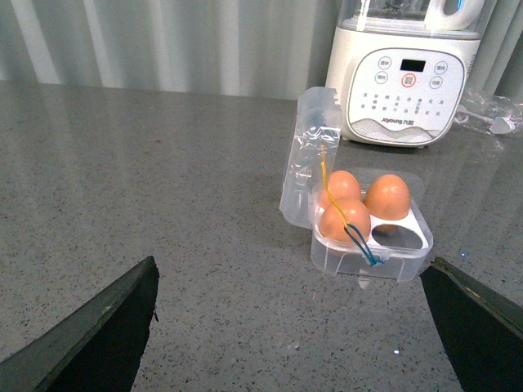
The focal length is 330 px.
Of the two candidates, the white kitchen machine at pixel x=404, y=53 and the egg at pixel x=356, y=214, the one nearest the TCP is the egg.
